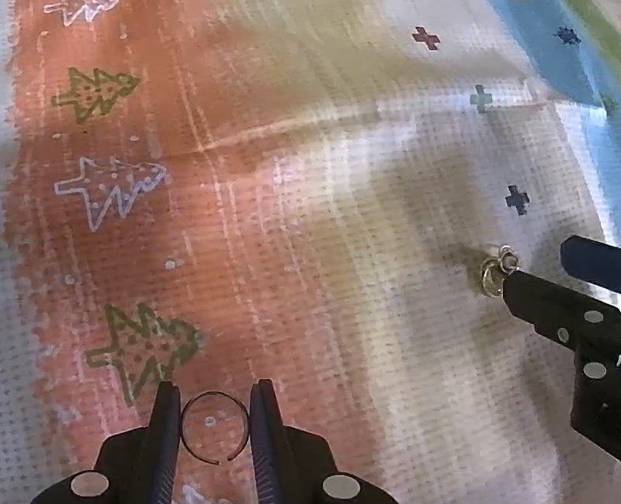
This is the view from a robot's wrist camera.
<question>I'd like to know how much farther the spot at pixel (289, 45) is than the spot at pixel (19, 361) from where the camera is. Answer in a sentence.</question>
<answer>That's about 8.7 centimetres.</answer>
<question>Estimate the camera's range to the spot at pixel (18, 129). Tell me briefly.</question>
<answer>Approximately 18.1 centimetres.</answer>
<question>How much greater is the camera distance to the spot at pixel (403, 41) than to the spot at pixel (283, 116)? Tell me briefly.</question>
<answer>Just about 4.7 centimetres.</answer>
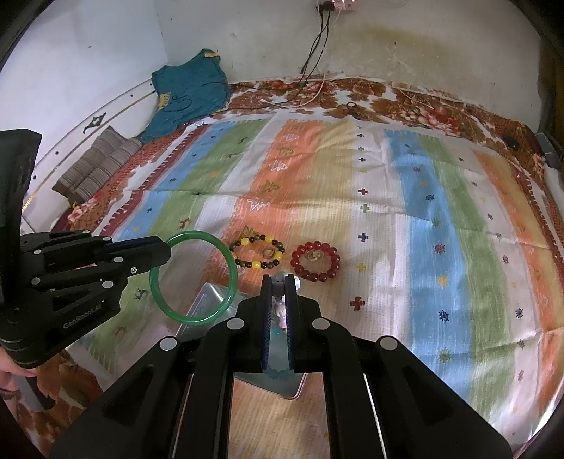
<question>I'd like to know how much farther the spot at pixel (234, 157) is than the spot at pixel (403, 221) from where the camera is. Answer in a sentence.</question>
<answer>That's about 19.9 centimetres.</answer>
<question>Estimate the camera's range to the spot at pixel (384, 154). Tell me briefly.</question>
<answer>Approximately 47.0 centimetres.</answer>
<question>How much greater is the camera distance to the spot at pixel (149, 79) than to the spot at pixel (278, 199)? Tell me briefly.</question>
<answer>Just about 39.5 centimetres.</answer>
